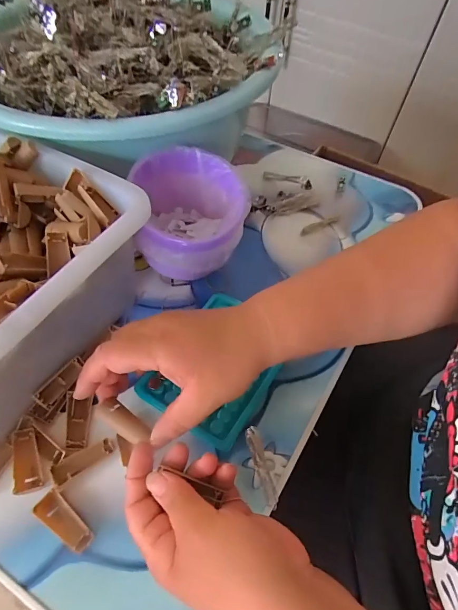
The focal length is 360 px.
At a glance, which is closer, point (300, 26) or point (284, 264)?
point (284, 264)

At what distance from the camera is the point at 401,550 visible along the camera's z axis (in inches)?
11.12

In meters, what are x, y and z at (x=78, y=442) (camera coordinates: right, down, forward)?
(-0.126, 0.115, 0.284)

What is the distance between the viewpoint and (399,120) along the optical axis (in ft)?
3.540

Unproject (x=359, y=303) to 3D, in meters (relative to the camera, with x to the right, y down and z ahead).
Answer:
(0.096, 0.001, 0.270)

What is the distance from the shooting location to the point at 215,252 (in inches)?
13.56

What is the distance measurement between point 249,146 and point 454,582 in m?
0.553

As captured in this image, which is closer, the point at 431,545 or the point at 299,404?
the point at 431,545

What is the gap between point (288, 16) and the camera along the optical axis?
1129mm

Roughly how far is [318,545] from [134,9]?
1.934ft

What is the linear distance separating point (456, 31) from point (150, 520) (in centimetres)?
117.3

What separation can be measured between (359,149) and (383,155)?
0.089 m

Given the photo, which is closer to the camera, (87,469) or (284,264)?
(87,469)

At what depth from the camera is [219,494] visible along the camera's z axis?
233 millimetres

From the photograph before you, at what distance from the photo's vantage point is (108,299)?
0.375 metres

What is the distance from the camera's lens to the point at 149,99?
38.7cm

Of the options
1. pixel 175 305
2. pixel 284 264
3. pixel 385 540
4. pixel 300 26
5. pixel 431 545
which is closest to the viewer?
pixel 431 545

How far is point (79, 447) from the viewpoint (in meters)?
0.283

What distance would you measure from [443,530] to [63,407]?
0.974ft

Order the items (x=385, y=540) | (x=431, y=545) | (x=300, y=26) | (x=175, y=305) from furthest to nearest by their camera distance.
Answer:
1. (x=300, y=26)
2. (x=175, y=305)
3. (x=385, y=540)
4. (x=431, y=545)

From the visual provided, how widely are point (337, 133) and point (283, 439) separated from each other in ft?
3.733

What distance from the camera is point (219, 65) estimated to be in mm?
436

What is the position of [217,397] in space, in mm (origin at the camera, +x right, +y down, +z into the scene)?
(-8, 65, 241)
